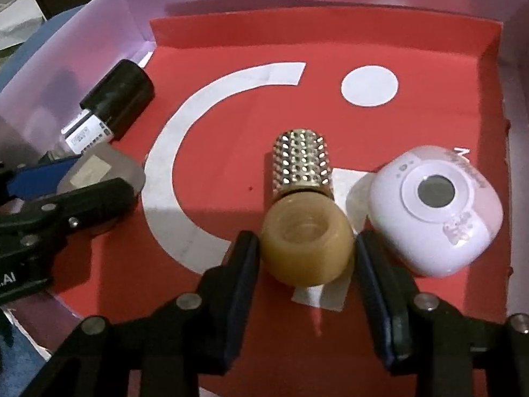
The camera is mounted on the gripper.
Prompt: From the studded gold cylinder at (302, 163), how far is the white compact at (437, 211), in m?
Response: Around 0.056 m, point to point.

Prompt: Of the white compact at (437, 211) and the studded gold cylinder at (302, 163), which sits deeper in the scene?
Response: That's the studded gold cylinder.

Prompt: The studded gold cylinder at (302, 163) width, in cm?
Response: About 2.4 cm across.

